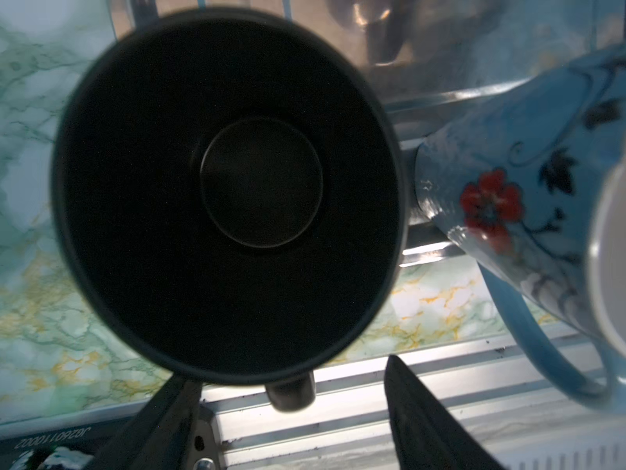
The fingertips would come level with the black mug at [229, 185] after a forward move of 3 in.
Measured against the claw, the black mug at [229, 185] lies left.
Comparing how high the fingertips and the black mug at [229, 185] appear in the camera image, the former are lower.
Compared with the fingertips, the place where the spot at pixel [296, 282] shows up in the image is higher.
